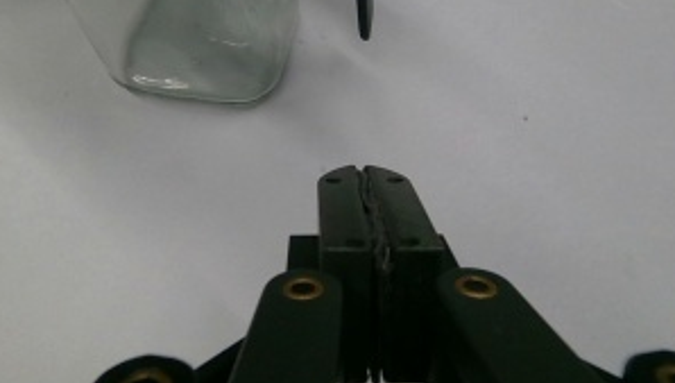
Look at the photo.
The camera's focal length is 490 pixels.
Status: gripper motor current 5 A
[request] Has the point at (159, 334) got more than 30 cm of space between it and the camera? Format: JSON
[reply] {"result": false}
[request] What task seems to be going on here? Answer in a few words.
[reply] Unclear, perhaps reaching for an object
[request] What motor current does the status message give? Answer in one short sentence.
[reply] The gripper motor current is 5 A.
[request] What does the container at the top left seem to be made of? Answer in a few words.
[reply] Glass or clear plastic
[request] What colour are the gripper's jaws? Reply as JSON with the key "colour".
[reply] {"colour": "black"}
